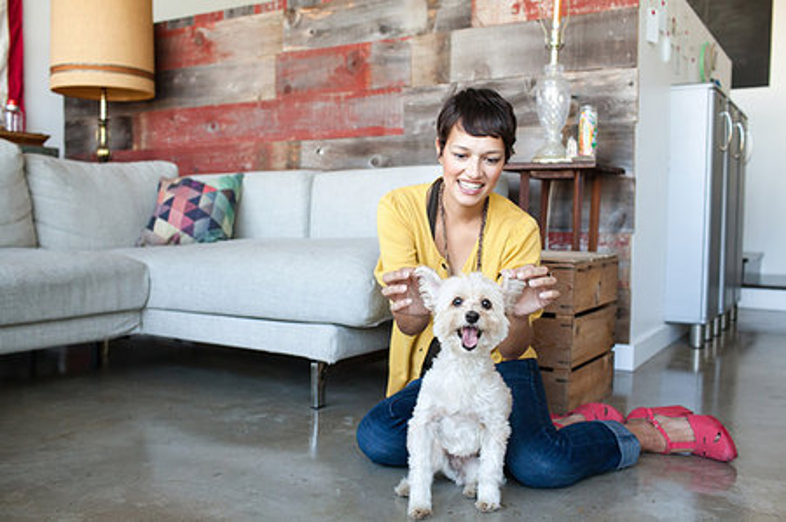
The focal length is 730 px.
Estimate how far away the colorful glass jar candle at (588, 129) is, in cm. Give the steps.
Endpoints: (588, 104), (587, 158)
Real span ≈ 20.8 cm
Span in pixels = √((588 − 587)² + (158 − 104)²) = 54 px
Distance from the camera = focal length × real span / span in pixels = 730 × 20.8 / 54 = 281.2 cm
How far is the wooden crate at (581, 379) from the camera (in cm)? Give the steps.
Endpoints: (545, 393), (613, 375)
Real span ≈ 22.9 cm
Span in pixels = √((613 − 545)² + (393 − 375)²) = 70 px
Distance from the camera = focal length × real span / span in pixels = 730 × 22.9 / 70 = 238.8 cm
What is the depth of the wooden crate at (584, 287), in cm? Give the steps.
Endpoints: (541, 262), (618, 262)
Real span ≈ 25.2 cm
Span in pixels = 618 − 541 = 77 px
Distance from the camera = focal length × real span / span in pixels = 730 × 25.2 / 77 = 238.9 cm
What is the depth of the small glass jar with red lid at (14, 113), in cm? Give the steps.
Endpoints: (13, 99), (13, 131)
Real span ≈ 18.7 cm
Span in pixels = 131 − 99 = 32 px
Distance from the camera = focal length × real span / span in pixels = 730 × 18.7 / 32 = 426.6 cm
